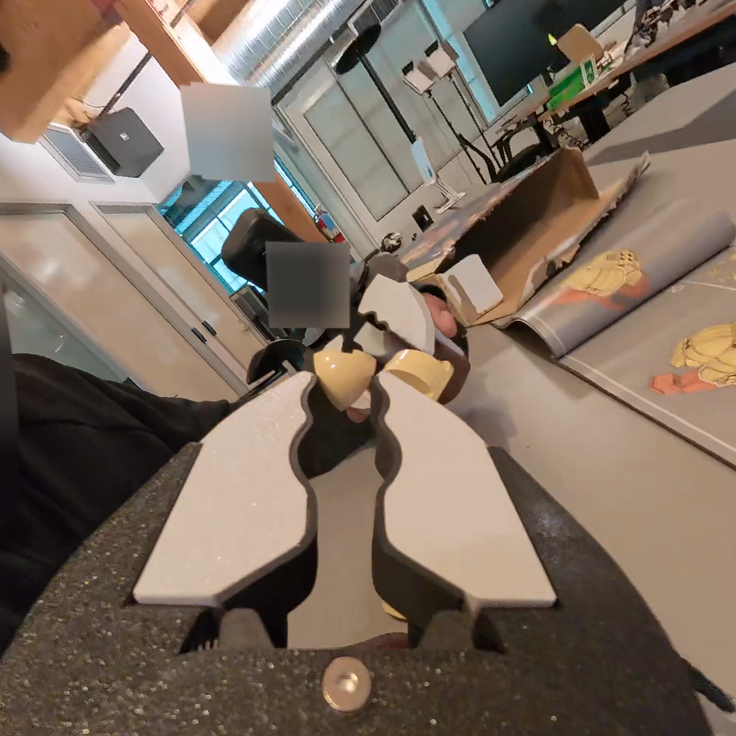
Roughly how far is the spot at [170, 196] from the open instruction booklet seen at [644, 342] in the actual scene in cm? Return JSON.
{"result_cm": 511.7}
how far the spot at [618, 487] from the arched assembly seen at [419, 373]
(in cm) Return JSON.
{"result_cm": 11.1}
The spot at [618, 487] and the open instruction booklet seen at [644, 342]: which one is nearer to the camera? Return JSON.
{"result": "spot at [618, 487]"}
